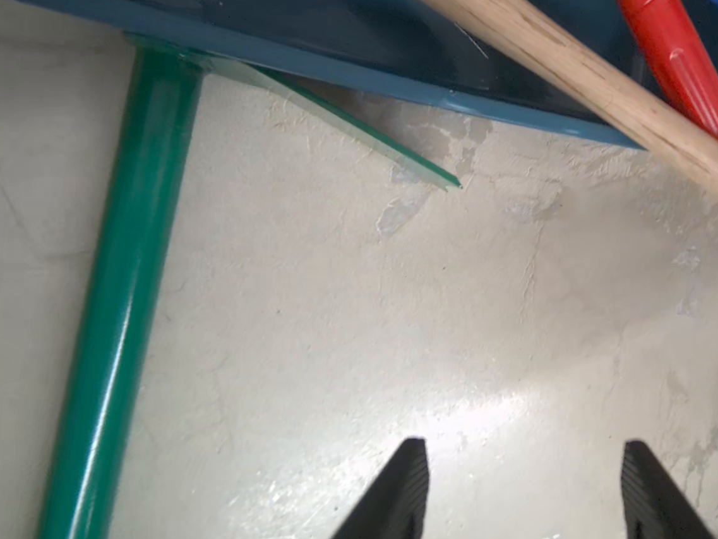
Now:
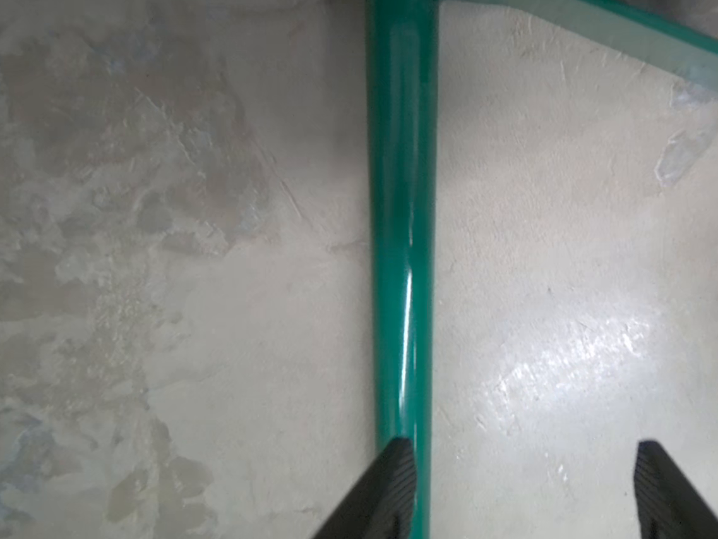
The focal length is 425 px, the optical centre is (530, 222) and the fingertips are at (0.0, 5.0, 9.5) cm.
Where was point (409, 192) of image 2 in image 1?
[147, 216]
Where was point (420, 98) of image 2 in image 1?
[172, 139]
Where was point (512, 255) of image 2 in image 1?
[246, 279]
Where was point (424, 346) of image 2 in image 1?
[133, 366]
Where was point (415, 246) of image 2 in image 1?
[144, 265]
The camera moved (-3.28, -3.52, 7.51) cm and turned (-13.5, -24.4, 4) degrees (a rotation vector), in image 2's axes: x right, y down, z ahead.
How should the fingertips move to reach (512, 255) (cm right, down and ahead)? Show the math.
Match in image 1: (246, 279)
Lens distortion: small
Corrected for the turn = (246, 279) rotated by (13.5, 24.4, -4) degrees = (462, 187)
Parallax in y = 187 - 255 = -68 px
Pixels from centre = 187 - 222 = -35 px
Depth = (focal length * move down - pixels from centre * move ahead) / parallax = (425 * (-3.52) - (-35) * 7.51) / (-68) = (-1496 - (-262.85)) / (-68) = -1233.15 / (-68) = 18.1 cm
Right of the camera = (x - centre x) * depth / focal length = (512 - 530) * 18.1 / 425 = -0.8 cm
Down from the camera = (y - centre y) * depth / focal length = (255 - 222) * 18.1 / 425 = 1.4 cm
Offset = (right, down, depth) - fingertips = (-0.8, 1.4, 18.1) - (0.0, 5.0, 9.5) = (-0.8, -3.6, 8.6) cm
Between the fingers? no
